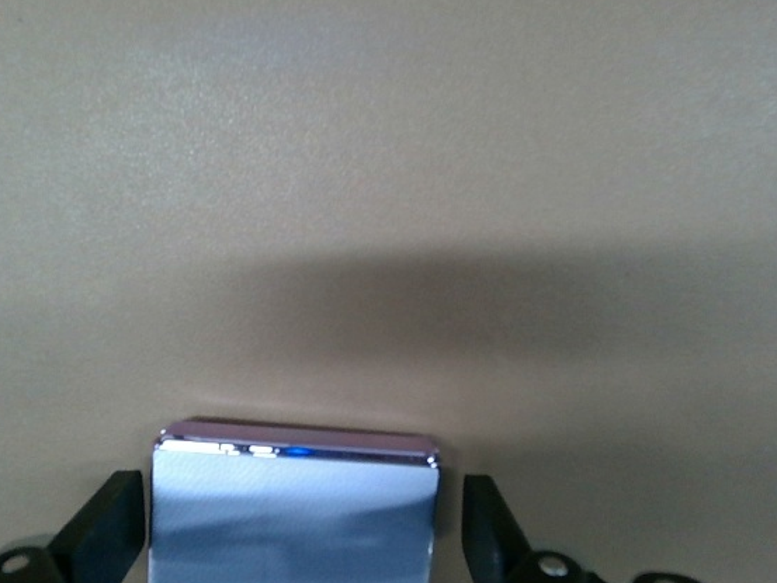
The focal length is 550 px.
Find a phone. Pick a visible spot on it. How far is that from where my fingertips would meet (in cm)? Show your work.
Where the fingertips would meet: pixel (309, 488), depth ≈ 16.4 cm
Phone: pixel (287, 526), depth ≈ 13.8 cm
Ahead = object depth − fingertip depth = 13.8 − 16.4 = -2.6 cm
Right of the fingertips ≈ -0.4 cm
Down from the fingertips ≈ 0.0 cm
Distance = √(ahead² + right² + down²) = √((-2.6)² + (-0.4)² + 0.0²) = 2.6 cm
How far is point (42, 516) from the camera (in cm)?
15.5
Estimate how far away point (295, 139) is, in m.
0.142
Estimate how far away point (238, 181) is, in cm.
14.3
